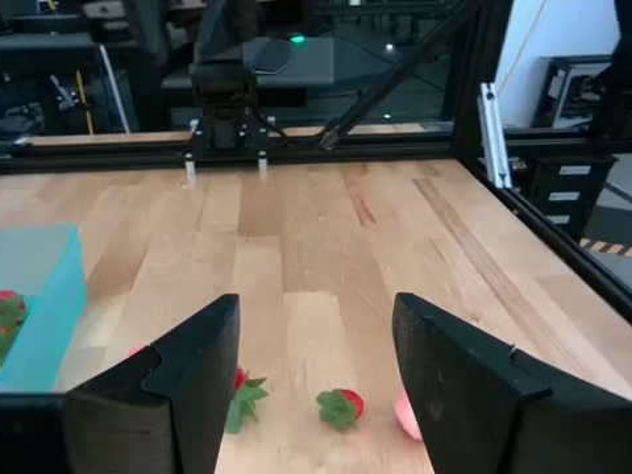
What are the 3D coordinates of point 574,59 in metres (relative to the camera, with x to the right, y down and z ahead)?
(1.791, -1.234, 3.121)

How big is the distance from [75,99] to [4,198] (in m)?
2.057

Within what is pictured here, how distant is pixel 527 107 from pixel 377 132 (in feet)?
10.126

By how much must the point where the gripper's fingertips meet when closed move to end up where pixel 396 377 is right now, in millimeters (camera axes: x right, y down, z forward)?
(56, 80, 199)

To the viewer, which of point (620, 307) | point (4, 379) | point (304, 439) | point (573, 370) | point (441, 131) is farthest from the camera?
point (441, 131)

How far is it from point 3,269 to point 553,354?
0.463m

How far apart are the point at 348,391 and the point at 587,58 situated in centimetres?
366.6

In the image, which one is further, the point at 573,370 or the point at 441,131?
the point at 441,131

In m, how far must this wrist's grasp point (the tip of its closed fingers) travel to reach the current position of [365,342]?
0.239

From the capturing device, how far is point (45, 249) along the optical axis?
1.170 feet

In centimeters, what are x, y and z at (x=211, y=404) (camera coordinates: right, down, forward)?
(-2.0, 3.1, 7.7)

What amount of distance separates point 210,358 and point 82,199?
55.3cm

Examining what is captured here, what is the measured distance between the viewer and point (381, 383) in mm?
303

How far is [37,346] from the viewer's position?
0.863 feet

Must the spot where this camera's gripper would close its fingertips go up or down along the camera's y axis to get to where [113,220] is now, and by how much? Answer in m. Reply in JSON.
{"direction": "up", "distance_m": 0.040}

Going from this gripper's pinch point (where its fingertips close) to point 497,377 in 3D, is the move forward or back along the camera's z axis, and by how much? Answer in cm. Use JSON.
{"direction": "back", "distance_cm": 4.3}

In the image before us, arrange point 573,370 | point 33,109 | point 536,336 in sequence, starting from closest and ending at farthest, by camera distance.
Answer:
point 573,370 → point 536,336 → point 33,109

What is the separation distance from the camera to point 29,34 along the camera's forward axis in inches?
34.66

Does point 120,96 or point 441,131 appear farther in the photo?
point 120,96

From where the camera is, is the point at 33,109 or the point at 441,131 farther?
the point at 33,109

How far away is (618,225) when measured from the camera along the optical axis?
2266 mm

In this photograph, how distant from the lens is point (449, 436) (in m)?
0.080

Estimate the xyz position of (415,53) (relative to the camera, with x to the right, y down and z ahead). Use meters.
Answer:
(0.131, -0.246, 0.584)

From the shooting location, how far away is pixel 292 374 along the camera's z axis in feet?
1.006

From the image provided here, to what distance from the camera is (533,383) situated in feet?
0.215

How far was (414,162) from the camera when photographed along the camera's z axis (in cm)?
66.4

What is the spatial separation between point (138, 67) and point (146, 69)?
0.64 inches
